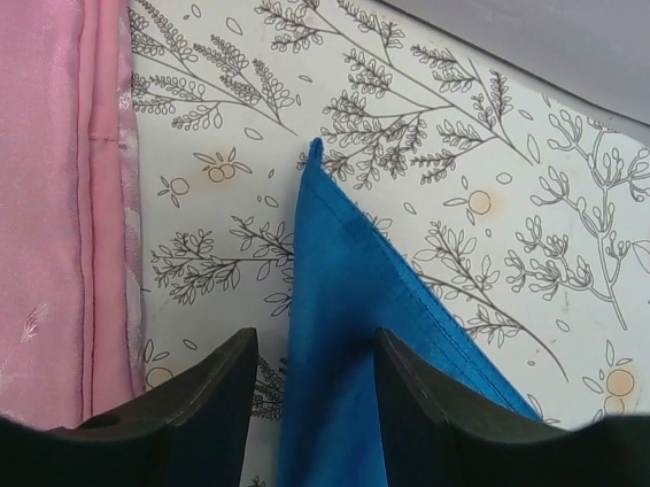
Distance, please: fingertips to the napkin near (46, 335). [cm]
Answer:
8.1 centimetres
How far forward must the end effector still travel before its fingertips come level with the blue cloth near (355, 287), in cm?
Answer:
1.6 centimetres
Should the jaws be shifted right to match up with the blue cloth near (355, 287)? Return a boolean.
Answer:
true
